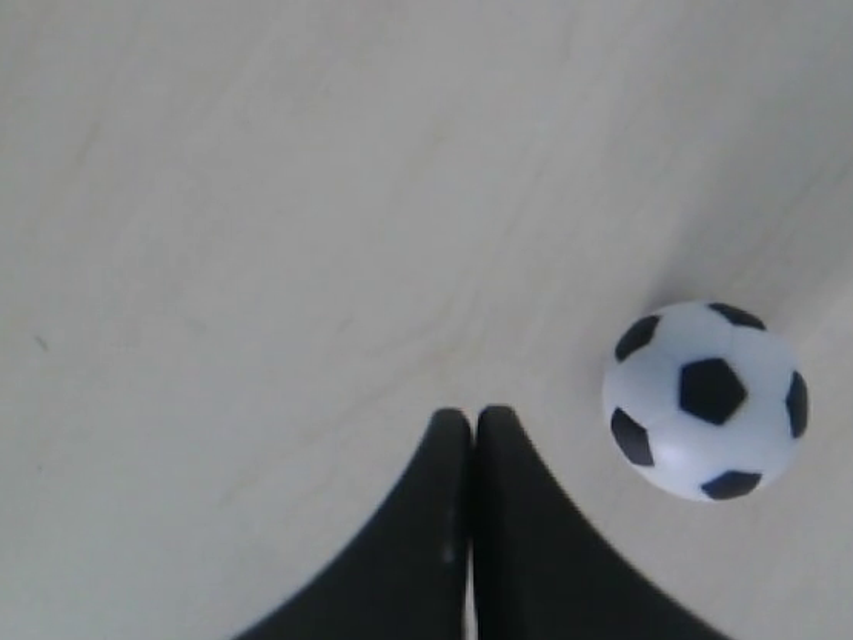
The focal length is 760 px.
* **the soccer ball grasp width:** 3.3 cm
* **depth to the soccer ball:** 12.4 cm
